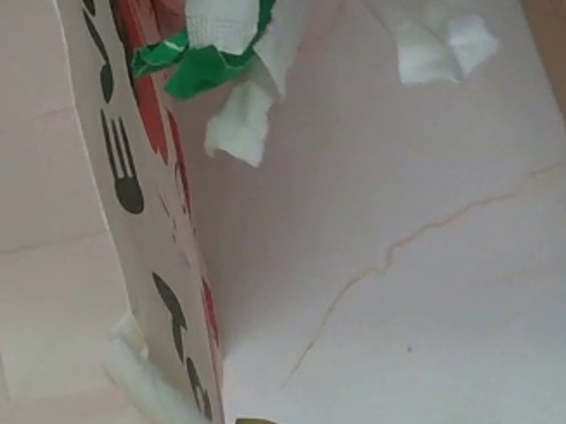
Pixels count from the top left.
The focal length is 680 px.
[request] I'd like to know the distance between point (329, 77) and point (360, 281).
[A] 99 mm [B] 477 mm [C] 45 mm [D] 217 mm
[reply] A
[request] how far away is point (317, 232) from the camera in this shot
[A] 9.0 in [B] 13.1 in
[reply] B
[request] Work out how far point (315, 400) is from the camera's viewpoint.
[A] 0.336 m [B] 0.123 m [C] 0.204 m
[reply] A
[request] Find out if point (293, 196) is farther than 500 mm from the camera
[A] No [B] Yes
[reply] A
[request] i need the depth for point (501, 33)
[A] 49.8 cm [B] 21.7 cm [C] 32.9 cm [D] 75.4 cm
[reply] C
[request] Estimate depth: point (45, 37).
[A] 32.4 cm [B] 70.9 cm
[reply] A
